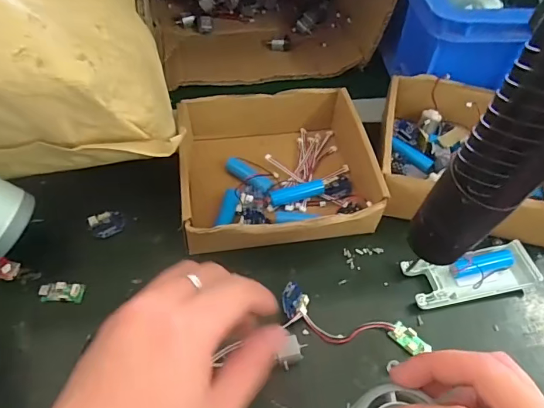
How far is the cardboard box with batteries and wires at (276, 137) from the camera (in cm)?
38.3
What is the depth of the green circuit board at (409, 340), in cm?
31.6
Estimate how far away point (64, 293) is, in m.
0.33
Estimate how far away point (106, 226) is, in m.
0.37
